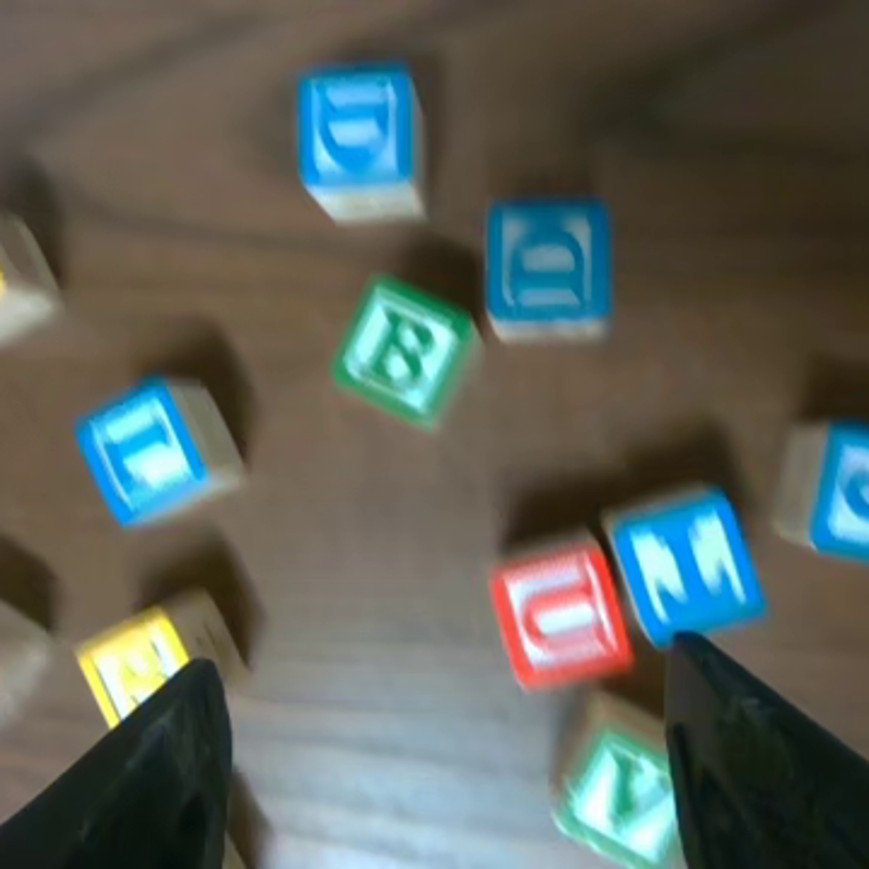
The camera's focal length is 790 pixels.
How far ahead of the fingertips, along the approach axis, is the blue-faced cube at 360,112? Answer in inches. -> Approx. 6.0in.
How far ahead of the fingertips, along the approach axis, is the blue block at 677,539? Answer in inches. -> Approx. 3.7in.
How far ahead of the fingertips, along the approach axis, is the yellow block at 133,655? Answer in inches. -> Approx. 3.8in.
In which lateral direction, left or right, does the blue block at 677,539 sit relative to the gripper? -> Right.
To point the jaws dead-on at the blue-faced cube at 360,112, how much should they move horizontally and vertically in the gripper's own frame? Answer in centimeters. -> Left by 1.8cm and up by 6.2cm.
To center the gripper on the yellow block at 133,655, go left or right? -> Left.
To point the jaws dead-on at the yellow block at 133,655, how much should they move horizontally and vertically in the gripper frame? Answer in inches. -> Left by 3.2in and down by 2.9in.
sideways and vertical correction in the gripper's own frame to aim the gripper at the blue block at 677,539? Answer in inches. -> Right by 2.5in and down by 1.4in.
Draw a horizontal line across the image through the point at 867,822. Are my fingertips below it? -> No.
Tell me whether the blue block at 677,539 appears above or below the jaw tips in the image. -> Above.
